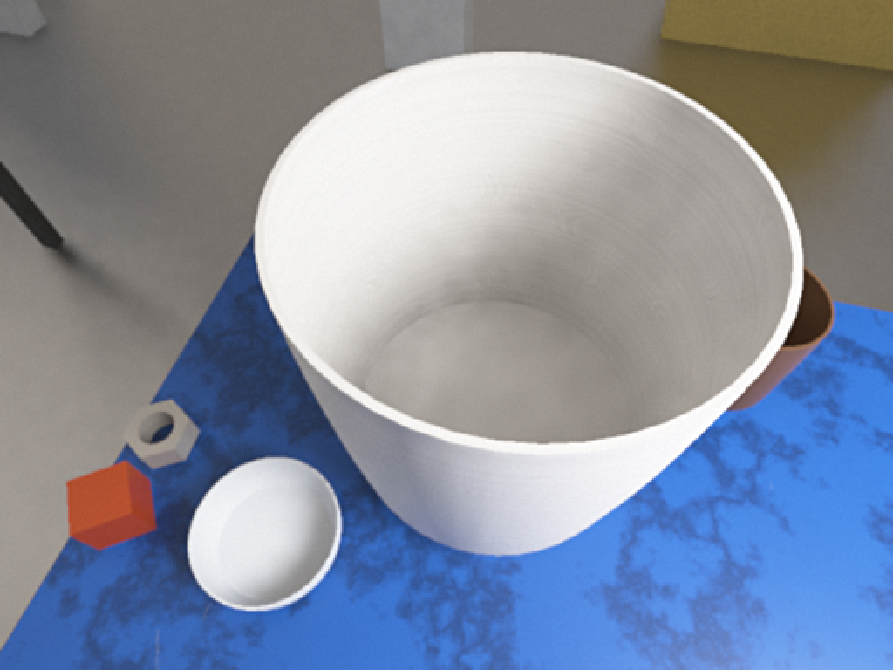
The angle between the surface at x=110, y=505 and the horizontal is 0 degrees.
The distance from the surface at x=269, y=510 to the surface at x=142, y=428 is 10.8 centimetres.
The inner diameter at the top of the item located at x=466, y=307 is 22.4 centimetres.
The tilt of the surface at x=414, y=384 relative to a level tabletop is 0 degrees.
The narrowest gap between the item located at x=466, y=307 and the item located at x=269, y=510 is 2.1 centimetres.
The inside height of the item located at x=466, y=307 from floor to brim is 20.3 centimetres.
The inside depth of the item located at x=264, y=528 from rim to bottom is 2.6 centimetres.
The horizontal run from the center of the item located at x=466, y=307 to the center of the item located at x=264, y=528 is 17.0 centimetres.
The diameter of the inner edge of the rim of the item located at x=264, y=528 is 8.7 centimetres.
